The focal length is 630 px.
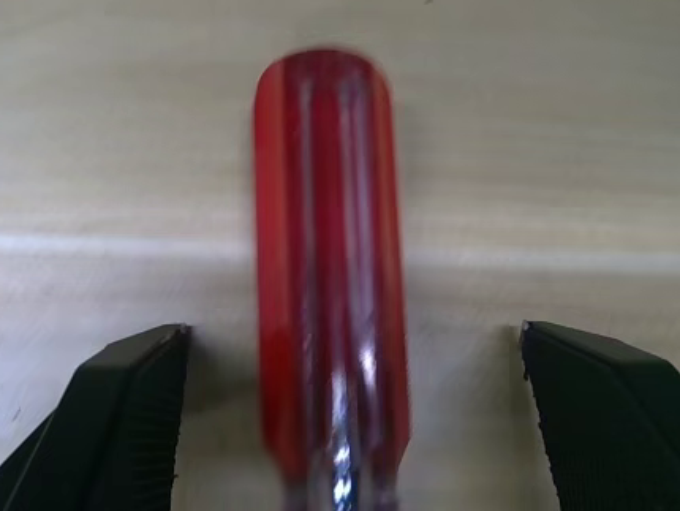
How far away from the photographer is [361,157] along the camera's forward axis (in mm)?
97

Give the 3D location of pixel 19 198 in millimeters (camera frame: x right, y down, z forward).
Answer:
(-55, -10, 104)

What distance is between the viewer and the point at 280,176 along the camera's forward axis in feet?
0.319

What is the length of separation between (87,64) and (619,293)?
4.02 inches

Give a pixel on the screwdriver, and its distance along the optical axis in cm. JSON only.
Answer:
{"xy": [332, 378], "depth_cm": 8.9}

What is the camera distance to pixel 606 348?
0.086 metres

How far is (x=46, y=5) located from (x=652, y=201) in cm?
11.6

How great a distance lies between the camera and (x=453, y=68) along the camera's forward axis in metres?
0.116

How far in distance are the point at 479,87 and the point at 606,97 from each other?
0.078ft

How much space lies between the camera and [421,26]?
11.8 centimetres

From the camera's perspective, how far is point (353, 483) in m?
0.087

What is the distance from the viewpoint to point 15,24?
0.363 feet

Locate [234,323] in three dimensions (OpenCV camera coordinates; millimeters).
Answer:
(-18, 11, 103)

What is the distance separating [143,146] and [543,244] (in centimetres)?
7.2

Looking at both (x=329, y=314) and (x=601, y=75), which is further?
(x=601, y=75)

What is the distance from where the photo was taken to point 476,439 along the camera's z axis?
0.102 metres

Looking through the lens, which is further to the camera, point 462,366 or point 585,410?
point 462,366
